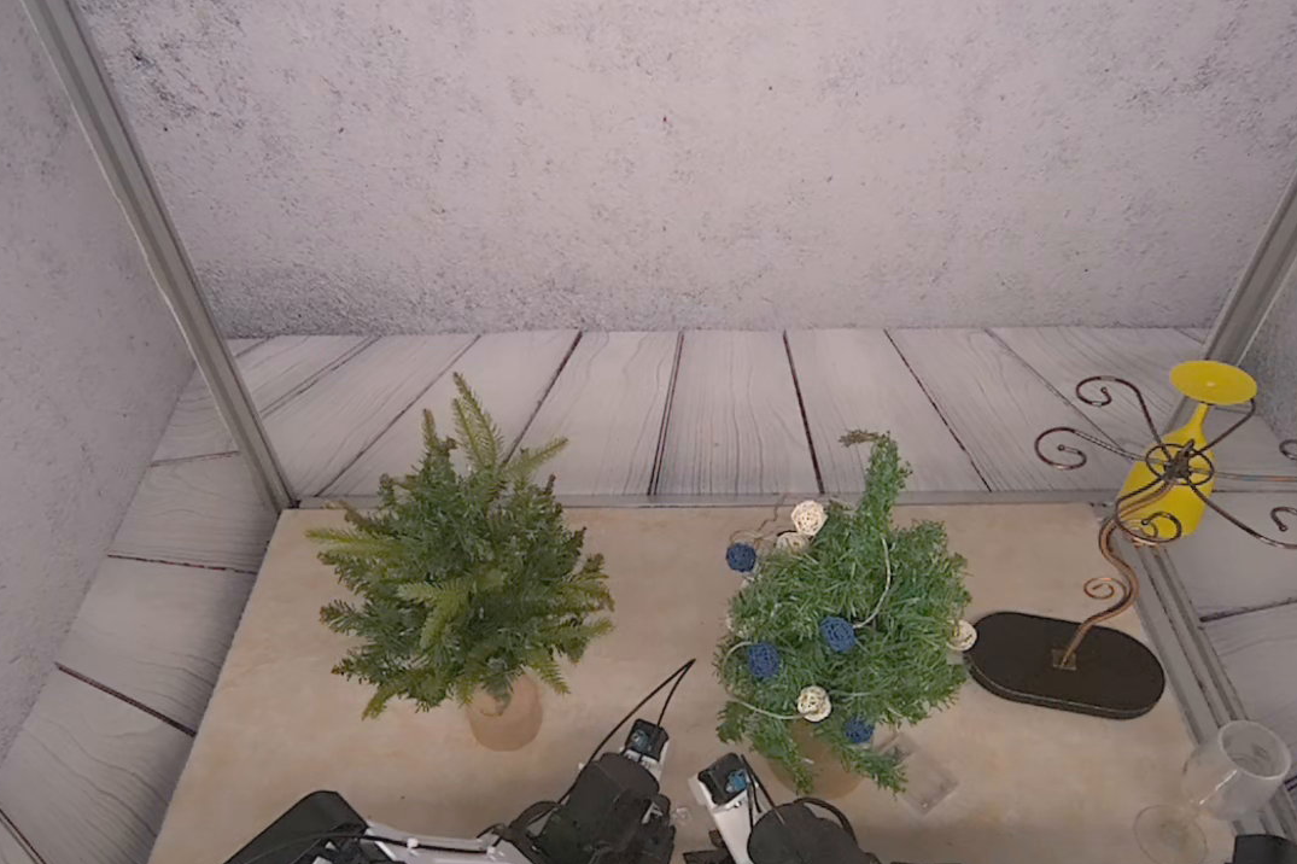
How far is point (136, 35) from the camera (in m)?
0.838
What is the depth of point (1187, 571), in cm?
118.1
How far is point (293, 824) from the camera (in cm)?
50.6
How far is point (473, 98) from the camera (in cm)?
88.6
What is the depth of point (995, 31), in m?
0.841
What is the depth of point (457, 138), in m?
0.911
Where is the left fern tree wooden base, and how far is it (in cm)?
(504, 710), 97.4 cm
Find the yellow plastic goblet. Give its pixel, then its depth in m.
(1167, 491), 0.840 m
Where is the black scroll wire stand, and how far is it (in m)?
(1179, 479), 0.823 m
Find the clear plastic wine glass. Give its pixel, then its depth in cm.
(1249, 759), 78.1 cm
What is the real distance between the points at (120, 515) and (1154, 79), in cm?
109.6
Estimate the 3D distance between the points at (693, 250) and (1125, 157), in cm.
44.9
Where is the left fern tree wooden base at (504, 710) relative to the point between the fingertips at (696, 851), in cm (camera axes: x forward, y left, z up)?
13.8, 20.0, 10.8
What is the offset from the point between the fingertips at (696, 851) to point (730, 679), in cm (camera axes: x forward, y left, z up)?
-0.4, -3.1, 15.8
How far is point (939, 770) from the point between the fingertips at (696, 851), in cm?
29.9
